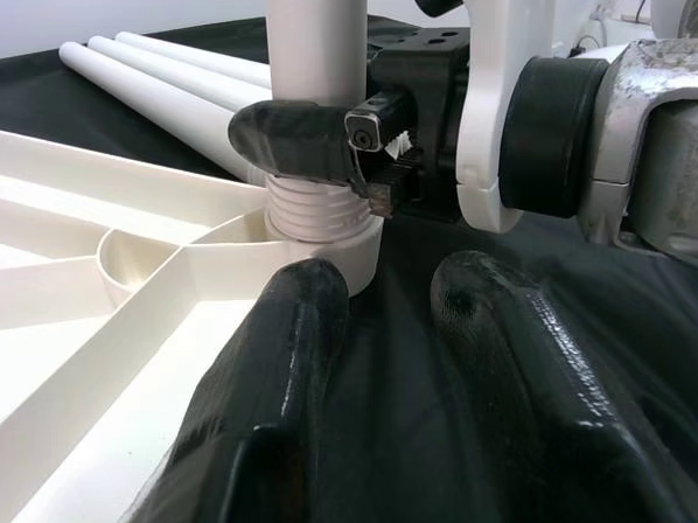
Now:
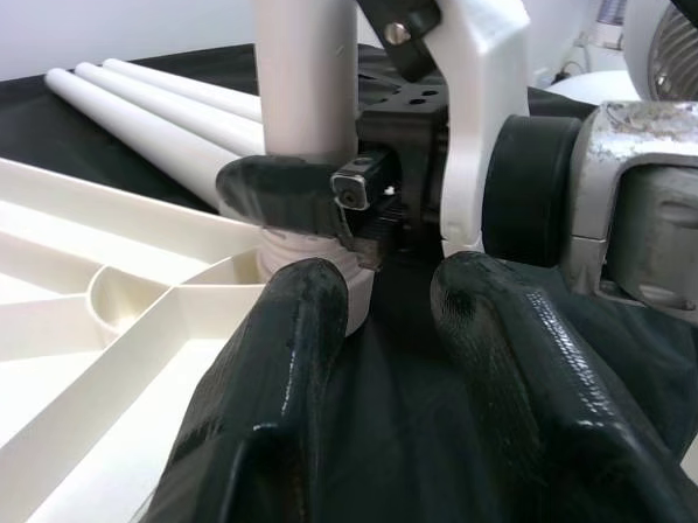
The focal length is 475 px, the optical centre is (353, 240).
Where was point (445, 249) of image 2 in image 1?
[460, 194]
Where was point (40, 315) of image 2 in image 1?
[49, 276]
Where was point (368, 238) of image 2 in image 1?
[381, 183]
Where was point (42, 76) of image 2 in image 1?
[57, 50]
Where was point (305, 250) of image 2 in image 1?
[315, 203]
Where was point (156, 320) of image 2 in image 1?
[165, 280]
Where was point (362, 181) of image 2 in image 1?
[376, 120]
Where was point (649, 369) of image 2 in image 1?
[678, 335]
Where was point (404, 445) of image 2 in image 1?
[418, 406]
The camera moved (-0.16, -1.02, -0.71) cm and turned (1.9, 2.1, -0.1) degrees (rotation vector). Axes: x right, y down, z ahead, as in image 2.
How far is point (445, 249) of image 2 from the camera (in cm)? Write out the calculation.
Match in image 1: (460, 194)
Lens distortion: small
Without the rotation = (460, 194) rotated by (-1.9, -2.1, 0.1) degrees = (442, 210)
Disparity in y = 210 - 249 = -39 px
Pixels from centre = 210 - 240 = -30 px
Depth = (focal length * move down - pixels from centre * move ahead) / disparity = (475 * (-1.02) - (-30) * (-0.71)) / (-39) = (-484.5 - 21.3) / (-39) = -505.8 / (-39) = 13.0 cm
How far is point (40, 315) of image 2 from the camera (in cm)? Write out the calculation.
Match in image 1: (49, 276)
Lens distortion: small
Without the rotation = (49, 276) rotated by (-1.9, -2.1, 0.1) degrees = (23, 292)
Disparity in y = 292 - 315 = -23 px
Pixels from centre = 292 - 240 = 52 px
Depth = (focal length * move down - pixels from centre * move ahead) / disparity = (475 * (-1.02) - 52 * (-0.71)) / (-23) = (-484.5 - (-36.92)) / (-23) = -447.58 / (-23) = 19.5 cm
